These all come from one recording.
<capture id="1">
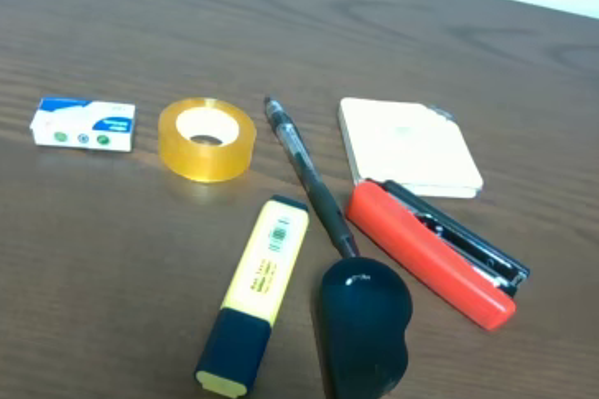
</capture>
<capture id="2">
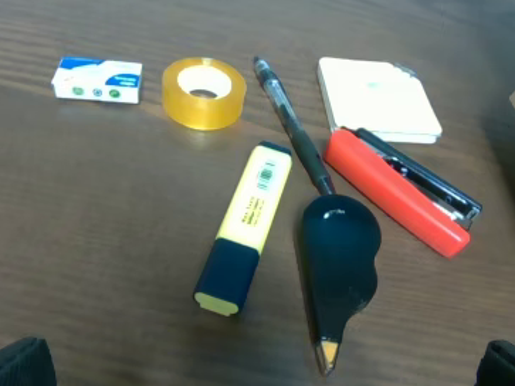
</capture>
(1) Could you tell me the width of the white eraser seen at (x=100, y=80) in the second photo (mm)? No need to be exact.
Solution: 28 millimetres
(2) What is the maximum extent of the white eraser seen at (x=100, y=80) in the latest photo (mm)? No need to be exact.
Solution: 54 millimetres
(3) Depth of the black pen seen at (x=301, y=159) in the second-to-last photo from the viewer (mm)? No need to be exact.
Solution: 316 millimetres
